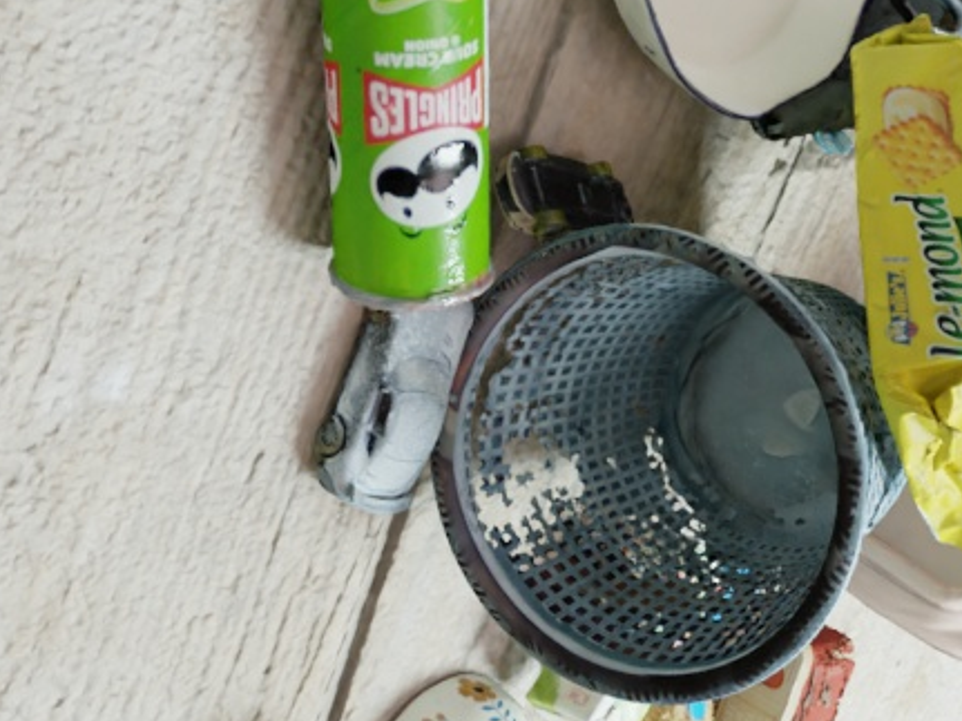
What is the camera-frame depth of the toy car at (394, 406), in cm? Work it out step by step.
Opposite edges: (432, 303), (358, 508)
True span across the view: about 10.1 cm
Span in pixels = sqrt((432 - 358)^2 + (508 - 303)^2) = 218 px
Focal length: about 2050 px
Distance = focal length * true span / span in pixels = 2050 * 10.1 / 218 = 95.0 cm
